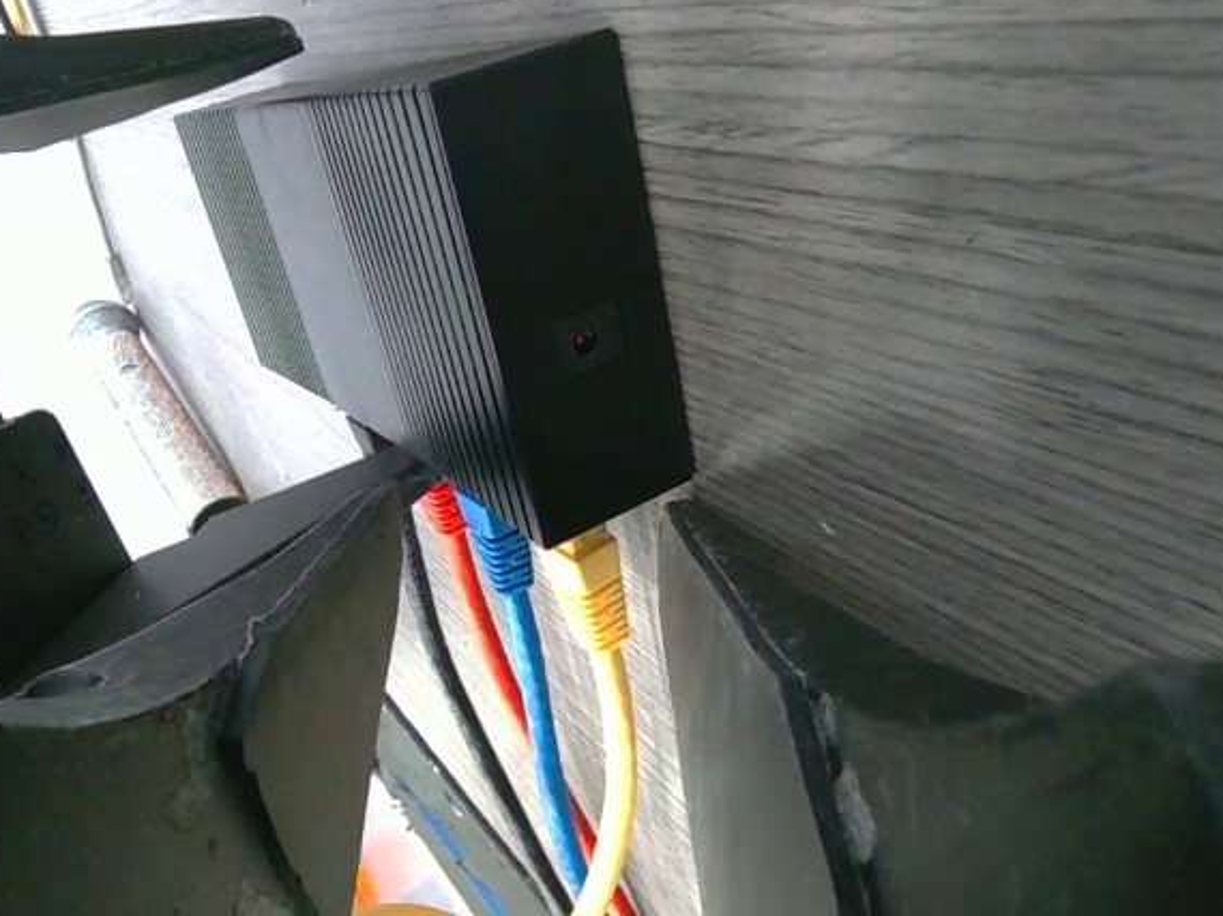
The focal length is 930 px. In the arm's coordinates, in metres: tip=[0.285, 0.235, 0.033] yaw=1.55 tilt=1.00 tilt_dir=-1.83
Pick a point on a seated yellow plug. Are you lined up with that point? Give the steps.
Seated yellow plug: pixel (595, 591)
Where the gripper would land if lowered straight down: (626, 459)
Offset right in the image ≈ 0.012 m, ignoring height (the point only appears left of the landing spot because of the viewpoint)
Offset up in the image ≈ -0.013 m
Image right, in the arm's axes = (cos(yaw), sin(yaw)) = (cos(1.55), sin(1.55)) = (0.021, 1.000)
Image up, in the arm's axes = (-sin(yaw), cos(yaw)) = (-1.000, 0.021)
Move = offset right * image right + offset up * image up = 0.012 * (0.021, 1.000) + (-0.013) * (-1.000, 0.021) = (0.013, 0.012) m
Target = tip + move = (0.285, 0.235) + (0.013, 0.012) = (0.298, 0.247) m
Distance to move = sqrt(0.013^2 + 0.012^2) = 0.018 m
Lined up (within 0.02 m)? 0.018 < 0.02, so yes
